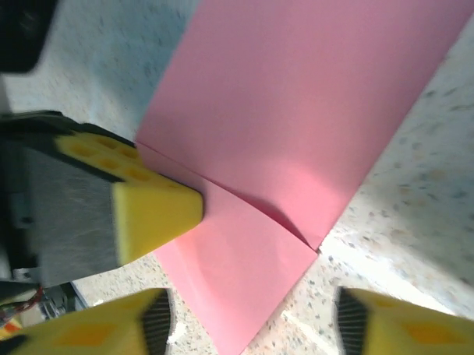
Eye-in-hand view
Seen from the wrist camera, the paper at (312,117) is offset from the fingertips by one inch to the right.
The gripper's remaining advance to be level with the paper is two inches.
